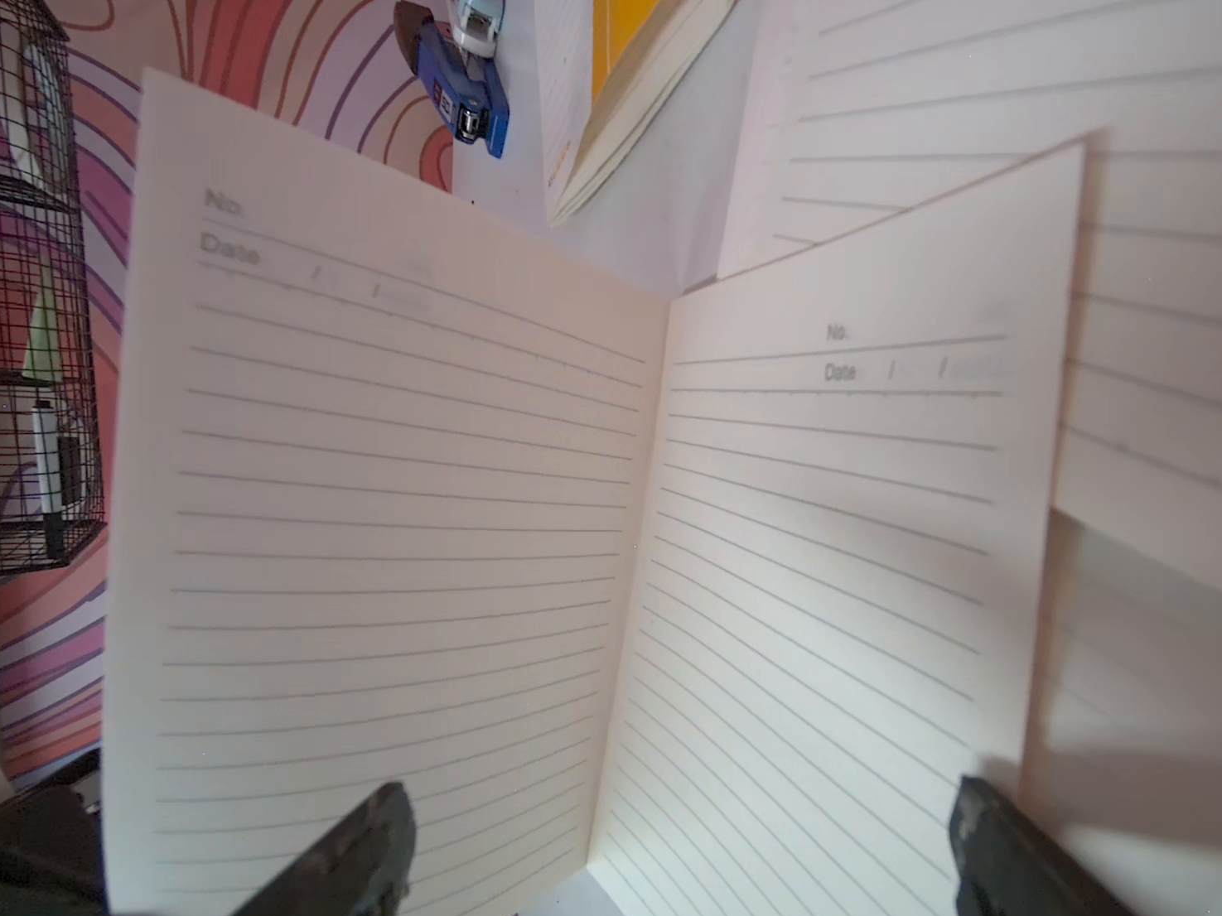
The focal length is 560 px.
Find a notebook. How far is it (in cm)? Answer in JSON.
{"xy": [555, 547], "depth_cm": 18.2}
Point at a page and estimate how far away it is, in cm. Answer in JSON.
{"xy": [389, 381], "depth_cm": 13.8}
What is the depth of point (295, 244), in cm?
12.1
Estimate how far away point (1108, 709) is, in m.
0.090
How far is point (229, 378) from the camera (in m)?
0.118
